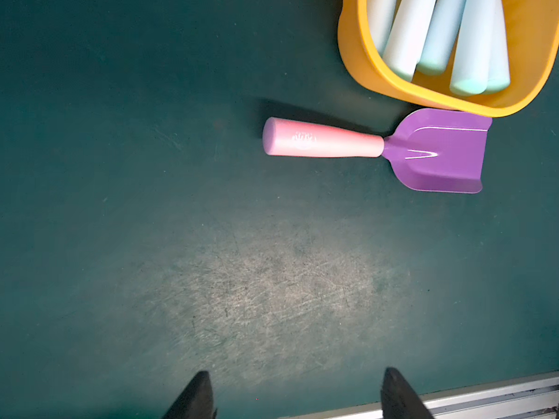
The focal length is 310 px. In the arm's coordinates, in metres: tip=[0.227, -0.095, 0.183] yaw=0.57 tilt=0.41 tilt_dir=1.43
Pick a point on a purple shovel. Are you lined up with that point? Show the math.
Purple shovel: at (434, 149)
Where the gripper would land: (242, 218)
Gap right in the image ≈ 0.173 m
Gap up in the image ≈ 0.051 m
Image right, in the arm's axes = (cos(yaw), sin(yaw)) = (cos(0.57), sin(0.57)) = (0.842, 0.540)
Image up, in the arm's axes = (-sin(yaw), cos(yaw)) = (-0.540, 0.842)
Move = gap right × image right + gap up × image up = 0.173 × (0.842, 0.540) + 0.051 × (-0.540, 0.842) = (0.118, 0.136) m
Goal = tip + move = (0.227, -0.095) + (0.118, 0.136) = (0.345, 0.041) m
Length of the move = √(0.118² + 0.136²) = 0.180 m
Lined up (within 0.02 m)? 0.180 ≥ 0.02, so no
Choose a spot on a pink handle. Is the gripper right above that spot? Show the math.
Pink handle: at (289, 137)
Where the gripper would land: (242, 218)
Gap right in the image ≈ 0.033 m
Gap up in the image ≈ 0.062 m
Image right, in the arm's axes = (cos(yaw), sin(yaw)) = (cos(0.57), sin(0.57)) = (0.842, 0.540)
Image up, in the arm's axes = (-sin(yaw), cos(yaw)) = (-0.540, 0.842)
Move = gap right × image right + gap up × image up = 0.033 × (0.842, 0.540) + 0.062 × (-0.540, 0.842) = (-0.006, 0.070) m
Goal = tip + move = (0.227, -0.095) + (-0.006, 0.070) = (0.221, -0.025) m
Length of the move = √((-0.006)² + 0.070²) = 0.070 m
Lined up (within 0.02 m)? 0.070 ≥ 0.02, so no
